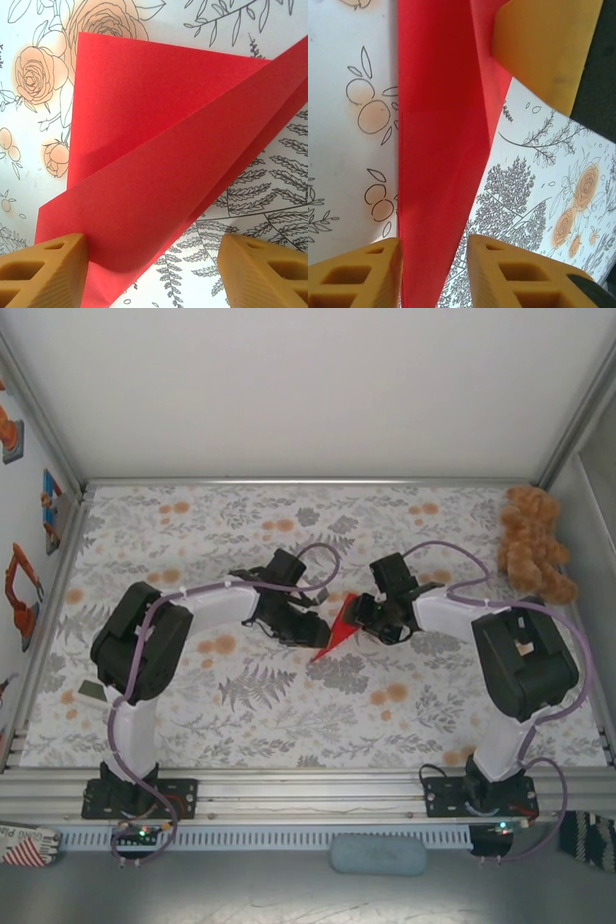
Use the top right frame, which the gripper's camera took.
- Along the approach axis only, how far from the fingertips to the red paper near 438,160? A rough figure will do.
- 0.03 m
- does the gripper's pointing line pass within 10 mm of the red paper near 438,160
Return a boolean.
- false
